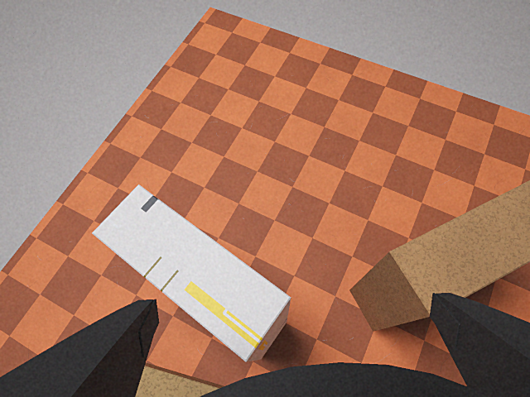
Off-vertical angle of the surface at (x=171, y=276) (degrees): 90 deg
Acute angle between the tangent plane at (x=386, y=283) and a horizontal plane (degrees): 90 deg
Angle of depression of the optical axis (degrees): 66 deg
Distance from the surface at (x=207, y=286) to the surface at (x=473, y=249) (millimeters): 164 mm
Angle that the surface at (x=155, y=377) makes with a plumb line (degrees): 90 deg
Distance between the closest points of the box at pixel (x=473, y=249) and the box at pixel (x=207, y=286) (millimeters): 69 mm
